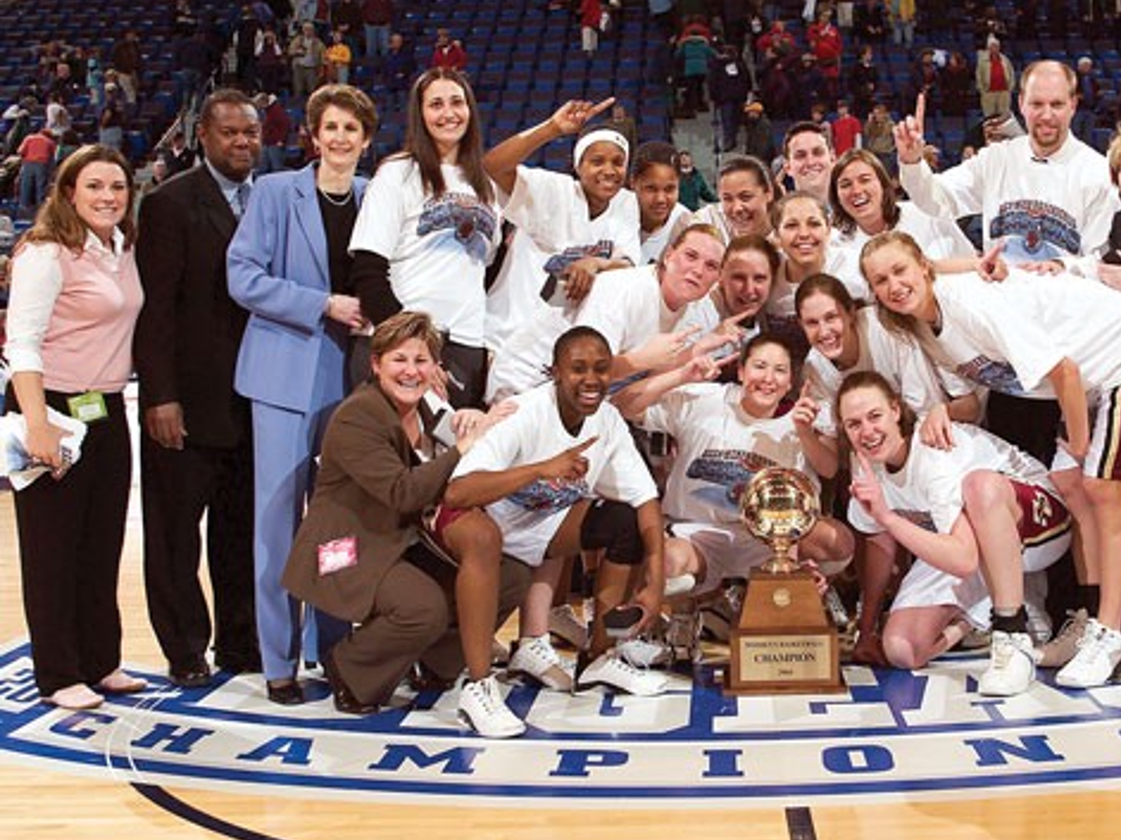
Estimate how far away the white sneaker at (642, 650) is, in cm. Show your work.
Edge pixels: (615, 648), (670, 657)
Physical size parallel to the image plane ≈ 17.8 cm
Size in pixels = √((670 - 615)² + (657 - 648)²) = 56 px
Focal length ≈ 1470 px
Distance = focal length × physical size / size in pixels = 1470 × 17.8 / 56 = 467.2 cm
